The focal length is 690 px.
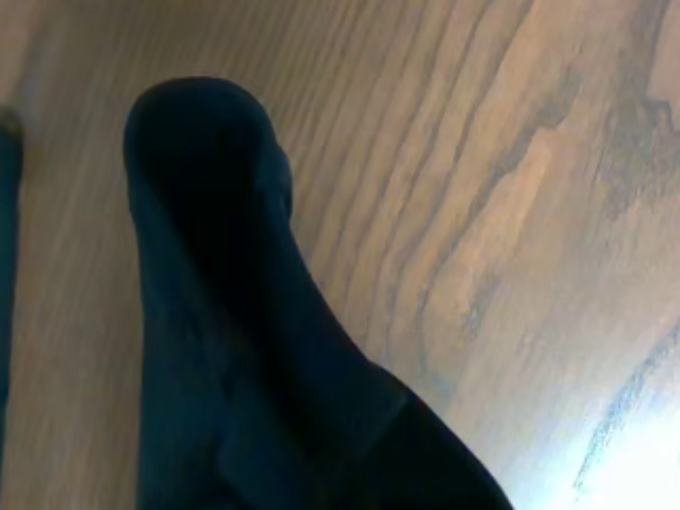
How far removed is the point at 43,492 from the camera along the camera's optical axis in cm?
26.8

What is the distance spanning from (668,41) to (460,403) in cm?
13.7

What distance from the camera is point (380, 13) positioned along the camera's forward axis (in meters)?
0.239

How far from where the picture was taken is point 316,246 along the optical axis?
246mm

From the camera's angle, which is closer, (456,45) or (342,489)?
(342,489)

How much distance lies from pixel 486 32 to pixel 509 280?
8.4 centimetres

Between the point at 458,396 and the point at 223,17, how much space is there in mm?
159

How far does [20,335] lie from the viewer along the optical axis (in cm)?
26.7

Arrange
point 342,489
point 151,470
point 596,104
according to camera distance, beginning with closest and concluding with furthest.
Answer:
point 342,489
point 596,104
point 151,470

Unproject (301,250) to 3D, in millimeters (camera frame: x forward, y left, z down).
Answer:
(246, 14, -1)

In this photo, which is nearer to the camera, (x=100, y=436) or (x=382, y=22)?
(x=382, y=22)

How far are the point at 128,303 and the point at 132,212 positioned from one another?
0.116 feet

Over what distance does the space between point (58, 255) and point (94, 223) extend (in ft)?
0.066

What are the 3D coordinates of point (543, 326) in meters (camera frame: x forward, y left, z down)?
(0.234, -0.068, 0.024)

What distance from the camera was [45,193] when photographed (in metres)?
0.263

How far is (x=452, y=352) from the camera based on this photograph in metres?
0.239

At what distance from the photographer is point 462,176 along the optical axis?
0.236 metres

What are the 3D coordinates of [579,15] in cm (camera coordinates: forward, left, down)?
(22.9, -7.8, -7.9)

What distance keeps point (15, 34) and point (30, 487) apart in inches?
7.10

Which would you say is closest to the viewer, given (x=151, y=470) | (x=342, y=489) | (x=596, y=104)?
(x=342, y=489)

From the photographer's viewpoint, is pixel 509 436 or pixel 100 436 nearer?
pixel 509 436

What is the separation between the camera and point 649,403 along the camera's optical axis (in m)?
0.229

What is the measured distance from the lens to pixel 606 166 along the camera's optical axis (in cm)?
22.9
